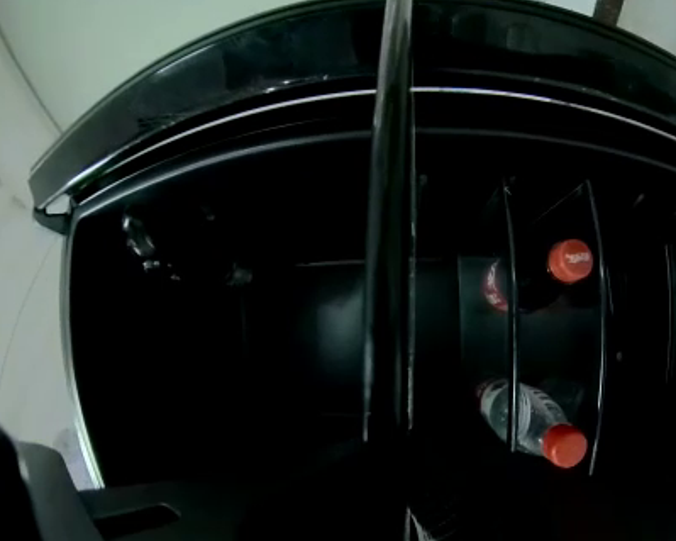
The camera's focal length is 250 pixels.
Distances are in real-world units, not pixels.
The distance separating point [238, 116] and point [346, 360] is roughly 39.6cm.
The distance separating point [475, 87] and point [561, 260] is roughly 12.4cm.
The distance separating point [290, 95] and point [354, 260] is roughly 32.8cm.
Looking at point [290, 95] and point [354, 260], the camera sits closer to point [290, 95].
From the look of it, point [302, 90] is 14.7cm from the camera.
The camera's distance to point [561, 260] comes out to 13.3cm.
